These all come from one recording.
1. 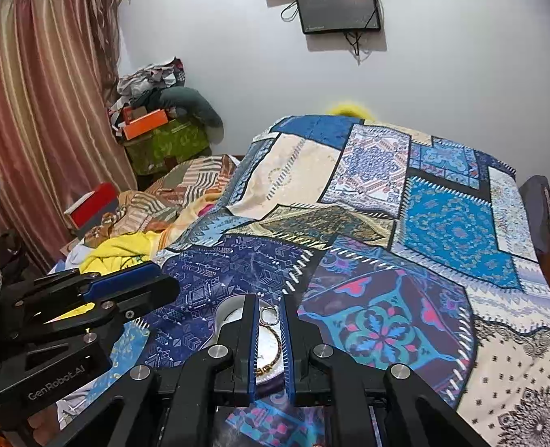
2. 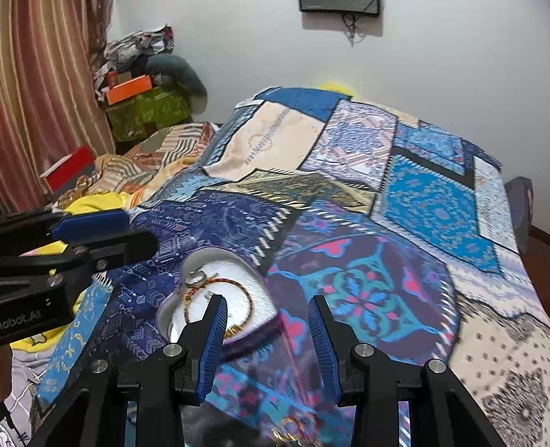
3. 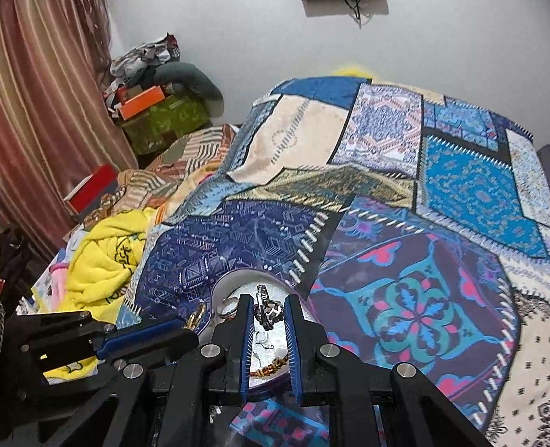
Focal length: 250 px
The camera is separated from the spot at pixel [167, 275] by 251 mm.
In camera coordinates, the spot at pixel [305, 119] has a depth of 526 mm.
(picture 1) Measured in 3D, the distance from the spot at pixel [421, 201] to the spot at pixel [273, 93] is 1198 mm.
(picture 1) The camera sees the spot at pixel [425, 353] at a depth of 177 mm.
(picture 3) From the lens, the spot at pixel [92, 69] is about 1216 mm away.
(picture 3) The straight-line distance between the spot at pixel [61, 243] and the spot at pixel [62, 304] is 1290 mm.
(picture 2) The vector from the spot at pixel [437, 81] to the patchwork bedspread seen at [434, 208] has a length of 990 mm.
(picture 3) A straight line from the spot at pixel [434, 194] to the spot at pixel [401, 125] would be 218 mm long.
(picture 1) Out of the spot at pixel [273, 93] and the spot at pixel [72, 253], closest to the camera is the spot at pixel [72, 253].
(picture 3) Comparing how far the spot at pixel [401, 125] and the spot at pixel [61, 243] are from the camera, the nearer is the spot at pixel [401, 125].
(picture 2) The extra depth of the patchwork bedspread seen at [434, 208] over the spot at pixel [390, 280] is 200 mm.
